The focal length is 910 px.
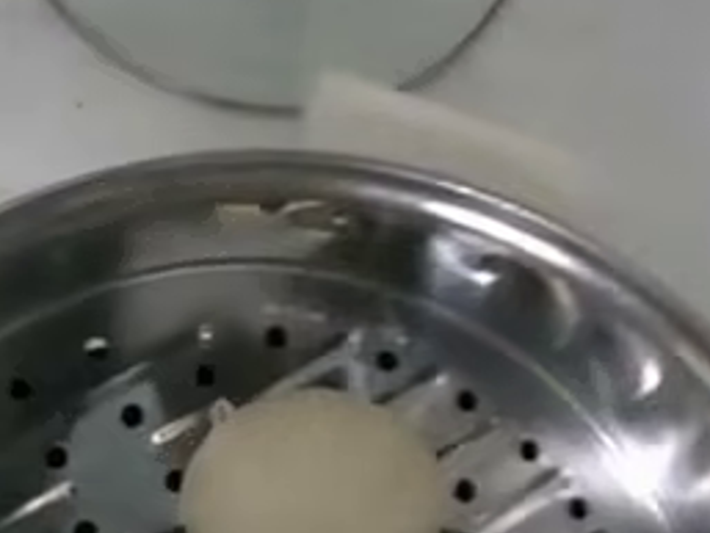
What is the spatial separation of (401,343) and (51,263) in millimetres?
108

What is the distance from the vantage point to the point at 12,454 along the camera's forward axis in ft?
0.83

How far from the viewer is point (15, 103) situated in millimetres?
424

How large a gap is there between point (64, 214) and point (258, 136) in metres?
0.20

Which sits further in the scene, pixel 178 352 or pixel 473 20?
pixel 473 20

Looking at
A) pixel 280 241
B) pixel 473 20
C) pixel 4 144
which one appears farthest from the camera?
pixel 473 20

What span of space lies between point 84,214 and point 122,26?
0.739ft

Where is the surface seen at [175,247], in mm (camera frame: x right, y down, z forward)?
(-54, -6, 268)

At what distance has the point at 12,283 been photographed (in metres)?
0.26

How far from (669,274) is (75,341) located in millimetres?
316

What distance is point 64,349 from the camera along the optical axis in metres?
0.26

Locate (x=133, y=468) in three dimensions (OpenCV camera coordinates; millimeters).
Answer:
(-66, 60, 259)

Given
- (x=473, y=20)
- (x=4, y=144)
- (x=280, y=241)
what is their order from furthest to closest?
(x=473, y=20)
(x=4, y=144)
(x=280, y=241)

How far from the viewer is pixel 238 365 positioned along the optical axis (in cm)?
27.3

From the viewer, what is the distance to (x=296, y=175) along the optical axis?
24.7 cm

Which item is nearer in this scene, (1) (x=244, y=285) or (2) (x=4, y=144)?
(1) (x=244, y=285)

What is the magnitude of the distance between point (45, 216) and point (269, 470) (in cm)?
9.8

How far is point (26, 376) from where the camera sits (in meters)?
0.26

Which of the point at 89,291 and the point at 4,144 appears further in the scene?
the point at 4,144

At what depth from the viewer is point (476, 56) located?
0.48 meters

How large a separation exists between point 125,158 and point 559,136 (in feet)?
0.72

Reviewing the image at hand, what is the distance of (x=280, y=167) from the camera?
24.7cm

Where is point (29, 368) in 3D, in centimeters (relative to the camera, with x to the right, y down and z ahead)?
(-9.7, 3.0, 26.0)
